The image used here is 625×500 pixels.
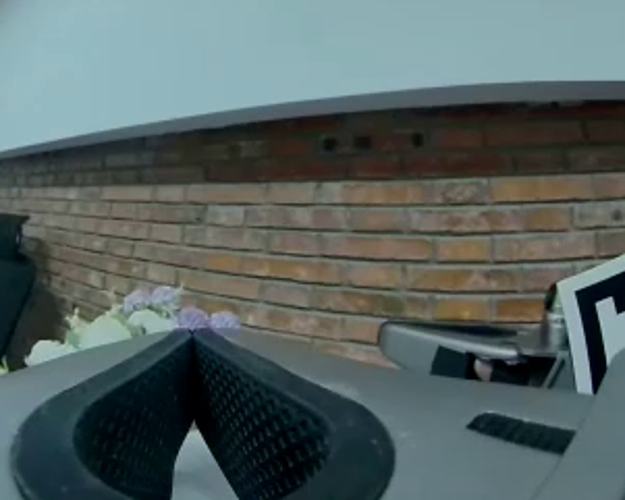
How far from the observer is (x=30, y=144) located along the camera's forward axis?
0.78 m

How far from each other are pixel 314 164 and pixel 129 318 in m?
0.54

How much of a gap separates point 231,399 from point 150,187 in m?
0.89

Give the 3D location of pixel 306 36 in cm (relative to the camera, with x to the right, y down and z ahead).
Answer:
(1.6, -44.8, 59.6)

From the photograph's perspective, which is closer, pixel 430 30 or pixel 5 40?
pixel 430 30

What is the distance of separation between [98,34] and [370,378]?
1.20 m

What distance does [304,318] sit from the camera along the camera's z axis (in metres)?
0.75

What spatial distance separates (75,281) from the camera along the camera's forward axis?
35.14 inches

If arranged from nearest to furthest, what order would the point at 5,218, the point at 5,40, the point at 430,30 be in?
the point at 430,30
the point at 5,218
the point at 5,40

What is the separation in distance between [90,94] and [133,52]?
0.21 m

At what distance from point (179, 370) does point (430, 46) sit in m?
0.68

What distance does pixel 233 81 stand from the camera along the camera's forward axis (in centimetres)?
62.8

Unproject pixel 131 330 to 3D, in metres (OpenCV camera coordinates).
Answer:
(-0.209, 0.109, 0.345)

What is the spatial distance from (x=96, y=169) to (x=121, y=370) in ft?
3.58

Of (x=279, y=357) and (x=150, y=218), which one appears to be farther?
(x=150, y=218)

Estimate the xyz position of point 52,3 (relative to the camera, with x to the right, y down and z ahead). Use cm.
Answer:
(-108.1, -110.3, 79.0)

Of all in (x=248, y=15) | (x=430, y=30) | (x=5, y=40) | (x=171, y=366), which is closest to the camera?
(x=171, y=366)

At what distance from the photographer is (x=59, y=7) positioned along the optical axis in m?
0.78

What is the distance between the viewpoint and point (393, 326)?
9.45 inches

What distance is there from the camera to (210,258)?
0.80m

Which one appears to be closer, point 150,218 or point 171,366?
point 171,366

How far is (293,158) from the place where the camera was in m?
0.75

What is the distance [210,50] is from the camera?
638 millimetres
